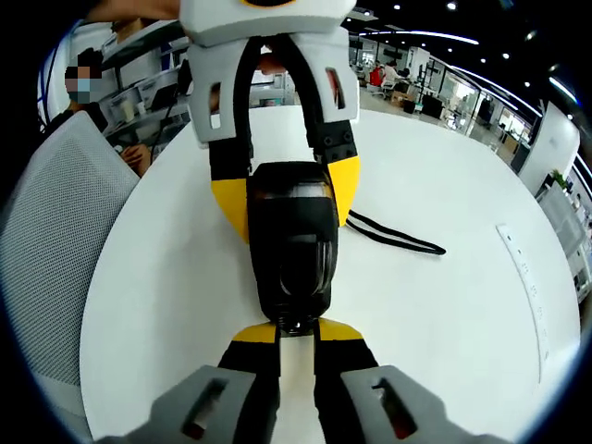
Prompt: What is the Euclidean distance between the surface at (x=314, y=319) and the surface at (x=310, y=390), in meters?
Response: 0.053

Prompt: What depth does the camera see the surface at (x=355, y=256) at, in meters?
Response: 0.163

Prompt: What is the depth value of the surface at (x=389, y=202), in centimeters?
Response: 20.9

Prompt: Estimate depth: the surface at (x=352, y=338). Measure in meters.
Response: 0.079

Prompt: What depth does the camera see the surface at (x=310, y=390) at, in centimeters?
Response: 9.6

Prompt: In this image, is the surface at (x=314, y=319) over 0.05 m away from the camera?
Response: yes

